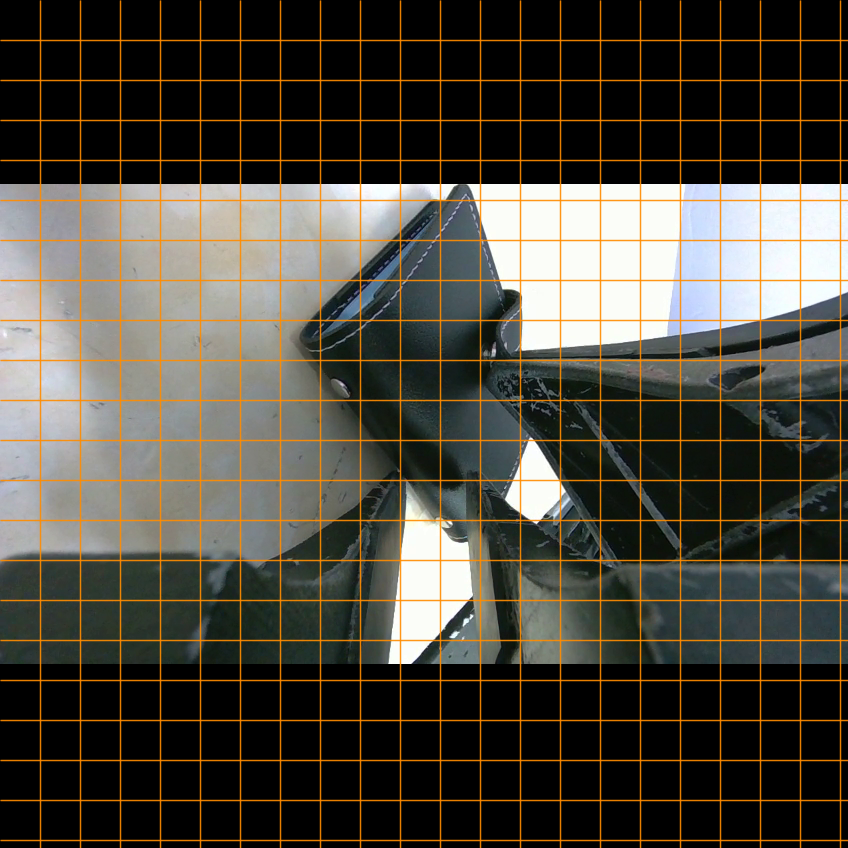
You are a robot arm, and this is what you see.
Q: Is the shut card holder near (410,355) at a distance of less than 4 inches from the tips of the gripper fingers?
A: yep
